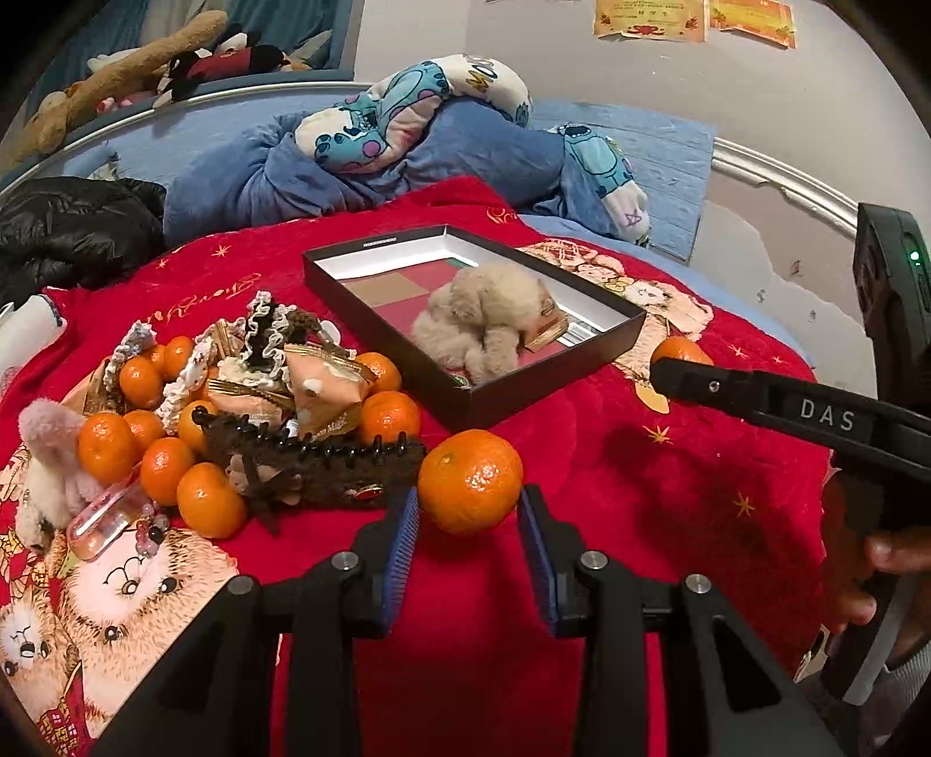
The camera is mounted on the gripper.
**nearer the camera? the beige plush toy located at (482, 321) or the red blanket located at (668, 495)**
the red blanket

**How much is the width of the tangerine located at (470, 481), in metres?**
It measures about 0.038 metres.

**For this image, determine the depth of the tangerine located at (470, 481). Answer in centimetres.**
Roughly 11.2 centimetres.

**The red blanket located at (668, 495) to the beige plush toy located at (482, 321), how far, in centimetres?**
Close to 16.5 centimetres.

